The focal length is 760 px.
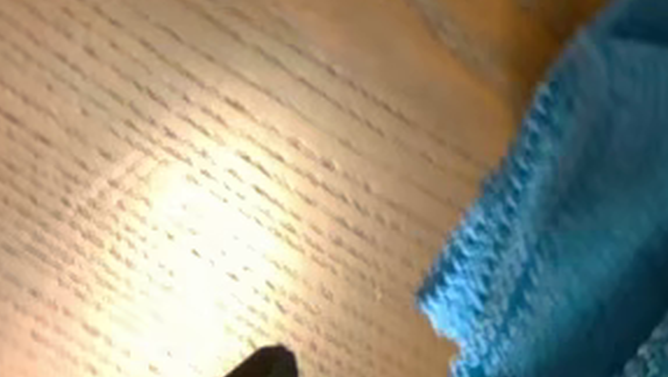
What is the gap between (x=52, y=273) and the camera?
171mm

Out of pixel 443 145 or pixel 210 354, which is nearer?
pixel 443 145

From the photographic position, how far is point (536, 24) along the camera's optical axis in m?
0.13

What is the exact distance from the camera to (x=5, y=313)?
179 millimetres

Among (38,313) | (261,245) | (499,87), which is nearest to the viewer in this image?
(499,87)

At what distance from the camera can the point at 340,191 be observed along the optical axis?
148mm

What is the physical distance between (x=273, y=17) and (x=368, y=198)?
38mm

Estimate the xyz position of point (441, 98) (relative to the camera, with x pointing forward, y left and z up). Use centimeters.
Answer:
(13.6, -2.0, 1.6)

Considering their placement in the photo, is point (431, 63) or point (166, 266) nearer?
point (431, 63)

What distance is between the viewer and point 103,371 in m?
0.18

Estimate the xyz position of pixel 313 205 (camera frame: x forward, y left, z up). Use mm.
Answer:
(150, 3, -3)

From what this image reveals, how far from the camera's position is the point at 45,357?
0.18 m

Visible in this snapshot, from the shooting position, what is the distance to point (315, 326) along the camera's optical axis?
0.528 feet

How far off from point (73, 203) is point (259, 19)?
0.183ft

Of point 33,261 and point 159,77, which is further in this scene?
point 33,261

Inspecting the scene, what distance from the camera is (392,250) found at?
0.15m

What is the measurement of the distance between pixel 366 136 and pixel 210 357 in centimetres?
6.1

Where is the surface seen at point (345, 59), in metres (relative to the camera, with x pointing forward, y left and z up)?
(0.138, -0.002, 0.024)

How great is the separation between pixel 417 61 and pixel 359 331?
0.190ft

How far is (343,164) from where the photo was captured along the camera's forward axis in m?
0.15

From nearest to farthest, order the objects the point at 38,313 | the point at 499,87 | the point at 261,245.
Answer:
the point at 499,87
the point at 261,245
the point at 38,313

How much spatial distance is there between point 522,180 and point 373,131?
0.04m
